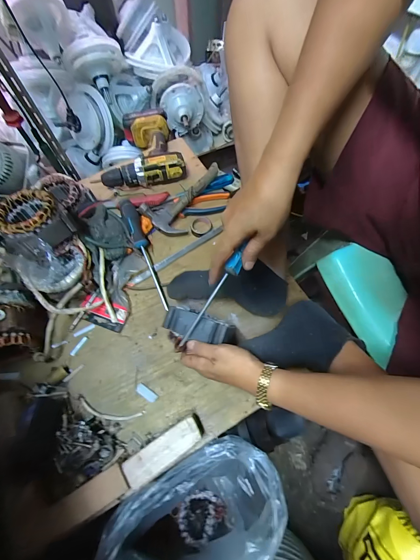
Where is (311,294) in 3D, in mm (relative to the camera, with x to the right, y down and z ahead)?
(321, 48, 826)

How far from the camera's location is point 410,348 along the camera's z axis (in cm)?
36.8

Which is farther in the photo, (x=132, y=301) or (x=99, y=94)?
(x=99, y=94)

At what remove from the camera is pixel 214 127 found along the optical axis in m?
0.87

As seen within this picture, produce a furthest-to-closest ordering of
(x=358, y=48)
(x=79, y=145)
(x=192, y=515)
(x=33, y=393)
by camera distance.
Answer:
(x=79, y=145) > (x=192, y=515) > (x=33, y=393) > (x=358, y=48)

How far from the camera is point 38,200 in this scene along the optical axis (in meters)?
0.45

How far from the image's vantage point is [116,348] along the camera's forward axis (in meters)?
0.47

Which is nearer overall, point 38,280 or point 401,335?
point 401,335

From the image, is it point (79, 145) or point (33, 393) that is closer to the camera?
point (33, 393)

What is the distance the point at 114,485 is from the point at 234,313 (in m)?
0.33

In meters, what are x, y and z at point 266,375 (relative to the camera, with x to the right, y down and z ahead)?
(0.068, 0.118, 0.311)

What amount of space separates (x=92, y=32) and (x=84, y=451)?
873 millimetres

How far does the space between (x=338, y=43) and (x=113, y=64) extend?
0.62 meters

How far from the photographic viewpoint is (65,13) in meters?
0.58

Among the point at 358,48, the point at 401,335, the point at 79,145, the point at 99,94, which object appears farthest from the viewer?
the point at 79,145

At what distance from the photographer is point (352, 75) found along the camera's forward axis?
0.25 metres

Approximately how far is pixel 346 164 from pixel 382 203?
3.05 inches

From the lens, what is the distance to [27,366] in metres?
0.45

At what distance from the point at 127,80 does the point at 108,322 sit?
2.202 ft

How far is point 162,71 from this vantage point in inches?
26.85

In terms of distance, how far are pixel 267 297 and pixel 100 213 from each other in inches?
15.36

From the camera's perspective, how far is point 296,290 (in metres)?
0.52

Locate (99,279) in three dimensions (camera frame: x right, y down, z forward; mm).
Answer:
(-210, 0, 480)
